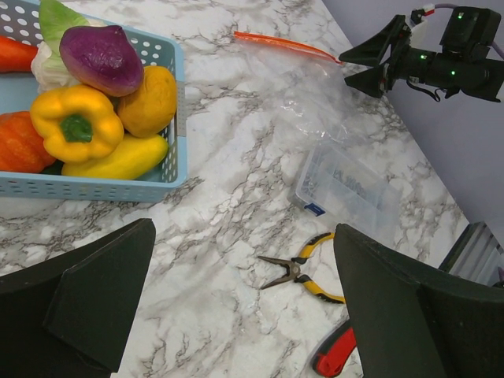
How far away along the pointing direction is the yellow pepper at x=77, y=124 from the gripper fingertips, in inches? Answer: 5.9 inches
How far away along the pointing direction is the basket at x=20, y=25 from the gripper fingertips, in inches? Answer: 11.6 inches
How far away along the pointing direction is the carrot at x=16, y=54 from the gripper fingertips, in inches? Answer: 10.6 inches
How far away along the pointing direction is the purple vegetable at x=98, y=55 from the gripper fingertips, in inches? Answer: 7.4 inches
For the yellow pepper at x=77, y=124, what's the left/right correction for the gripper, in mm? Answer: 158 millimetres to the left
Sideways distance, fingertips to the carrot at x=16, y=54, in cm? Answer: 26.8 centimetres to the left
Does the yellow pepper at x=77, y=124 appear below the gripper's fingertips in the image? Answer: no
